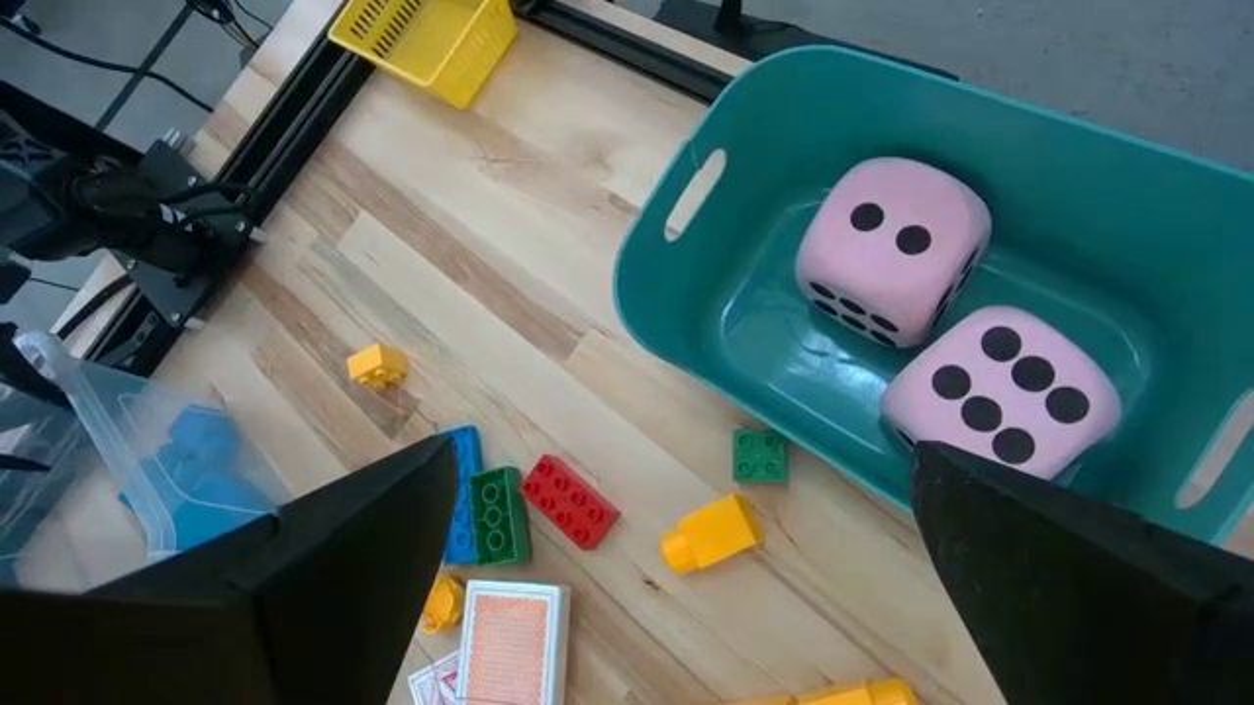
Turn the photo upside down with a half-turn. Is the yellow-orange block at column 716, row 531 then to the right or left of the small yellow block at column 445, row 613? Answer: Left.
Suppose the yellow-orange block at column 716, row 531 was accidentally set down in the small yellow block at column 445, row 613's spot. To return it, should it go left or right in this view? Answer: Right.
